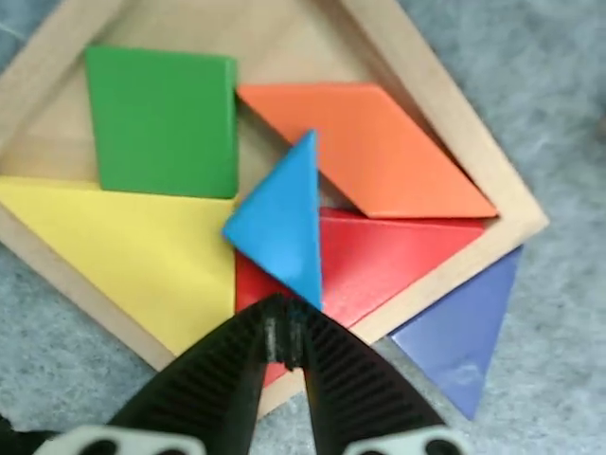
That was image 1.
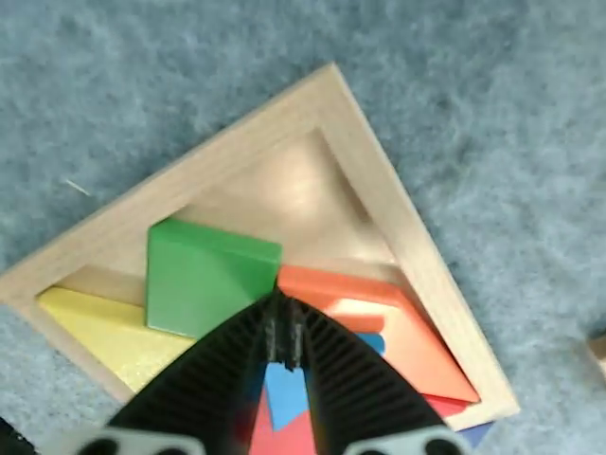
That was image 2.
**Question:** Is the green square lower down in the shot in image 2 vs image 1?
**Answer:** yes

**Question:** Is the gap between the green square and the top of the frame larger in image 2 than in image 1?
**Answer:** yes

